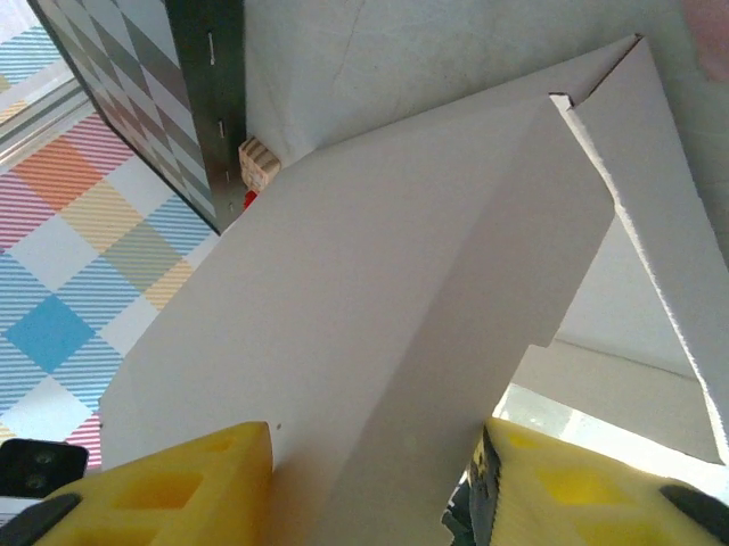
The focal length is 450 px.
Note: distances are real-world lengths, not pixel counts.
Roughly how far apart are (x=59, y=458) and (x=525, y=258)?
0.888 feet

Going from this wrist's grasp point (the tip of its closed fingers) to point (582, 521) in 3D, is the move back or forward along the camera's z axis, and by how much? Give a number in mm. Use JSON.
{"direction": "back", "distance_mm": 36}

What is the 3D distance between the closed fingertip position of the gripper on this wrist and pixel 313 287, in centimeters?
4.9

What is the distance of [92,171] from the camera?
27.77 inches

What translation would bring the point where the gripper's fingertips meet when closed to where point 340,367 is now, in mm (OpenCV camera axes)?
(-5, -16, 0)

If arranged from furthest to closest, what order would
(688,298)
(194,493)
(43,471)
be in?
(43,471)
(688,298)
(194,493)

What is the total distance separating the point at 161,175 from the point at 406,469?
1.588 feet

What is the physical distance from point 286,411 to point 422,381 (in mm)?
33

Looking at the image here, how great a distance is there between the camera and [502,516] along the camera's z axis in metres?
0.073

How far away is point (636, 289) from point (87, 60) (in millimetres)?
389

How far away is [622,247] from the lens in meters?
0.155

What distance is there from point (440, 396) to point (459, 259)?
2.6 centimetres

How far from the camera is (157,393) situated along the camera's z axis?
7.07 inches

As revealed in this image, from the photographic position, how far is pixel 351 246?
0.419 ft

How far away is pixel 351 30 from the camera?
171 mm

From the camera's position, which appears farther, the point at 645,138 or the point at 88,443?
the point at 88,443

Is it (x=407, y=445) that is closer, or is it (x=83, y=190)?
(x=407, y=445)

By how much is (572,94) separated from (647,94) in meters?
0.022

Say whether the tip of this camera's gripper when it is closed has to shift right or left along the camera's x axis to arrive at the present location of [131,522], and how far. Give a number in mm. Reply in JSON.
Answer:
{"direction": "left", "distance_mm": 32}

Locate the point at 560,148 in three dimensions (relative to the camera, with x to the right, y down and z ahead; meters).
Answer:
(0.043, -0.027, 0.094)

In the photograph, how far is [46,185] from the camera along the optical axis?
681 mm

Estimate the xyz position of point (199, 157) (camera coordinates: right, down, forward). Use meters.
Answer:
(-0.110, -0.081, 0.308)

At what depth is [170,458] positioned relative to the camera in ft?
0.243

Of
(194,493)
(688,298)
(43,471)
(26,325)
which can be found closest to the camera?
(194,493)

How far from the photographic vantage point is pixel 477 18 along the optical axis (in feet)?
0.427

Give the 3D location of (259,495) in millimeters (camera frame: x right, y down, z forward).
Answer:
(-19, 42, 85)

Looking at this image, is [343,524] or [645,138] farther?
[645,138]
